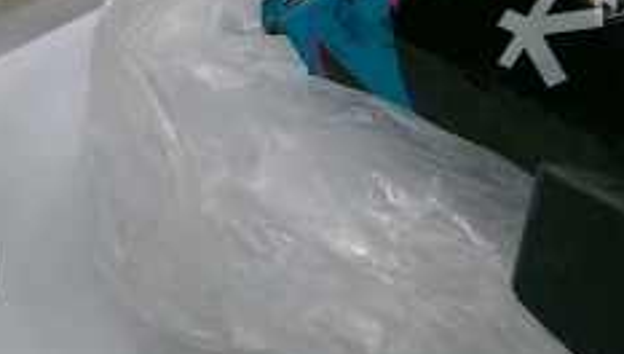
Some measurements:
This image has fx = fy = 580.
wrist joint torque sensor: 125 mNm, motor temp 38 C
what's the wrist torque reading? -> 125 mNm
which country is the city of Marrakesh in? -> Marrakesh is in Morocco.
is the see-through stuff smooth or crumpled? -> crumpled
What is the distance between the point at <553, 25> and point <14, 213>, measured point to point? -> 158 millimeters
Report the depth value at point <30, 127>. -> 182 millimeters
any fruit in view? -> No, there's no fruit in view.
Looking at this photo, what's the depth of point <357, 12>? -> 189 millimeters
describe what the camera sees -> A clear plastic bag on a white surface, with a shiny black and teal item marked with a white asterisk-like shape behind it and a dark block at the right edge.
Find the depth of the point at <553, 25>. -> 167 millimeters
